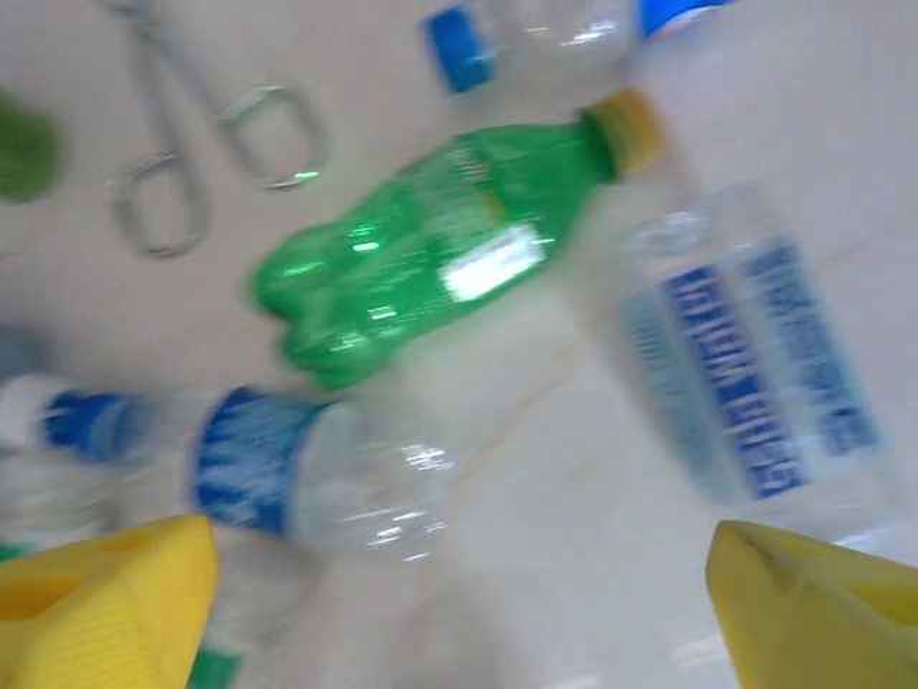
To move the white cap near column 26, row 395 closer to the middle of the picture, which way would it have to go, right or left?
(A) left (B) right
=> B
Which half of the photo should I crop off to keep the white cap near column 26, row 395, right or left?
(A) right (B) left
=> A
